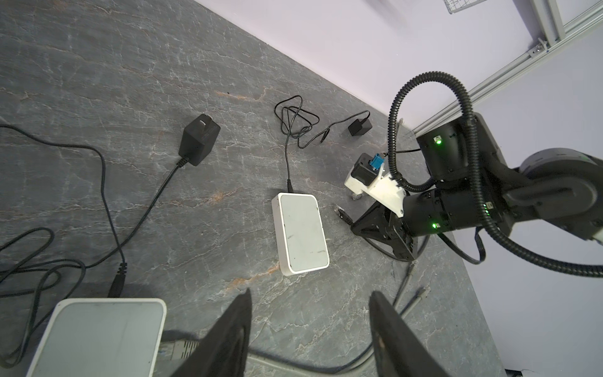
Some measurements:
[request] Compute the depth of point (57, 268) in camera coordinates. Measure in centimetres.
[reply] About 17.1 cm
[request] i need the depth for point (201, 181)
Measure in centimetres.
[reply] About 26.7 cm
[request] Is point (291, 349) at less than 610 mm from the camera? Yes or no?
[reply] Yes
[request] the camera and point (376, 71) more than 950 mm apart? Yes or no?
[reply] No
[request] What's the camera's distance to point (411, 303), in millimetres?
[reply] About 407 mm
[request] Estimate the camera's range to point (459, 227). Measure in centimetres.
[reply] About 26.5 cm
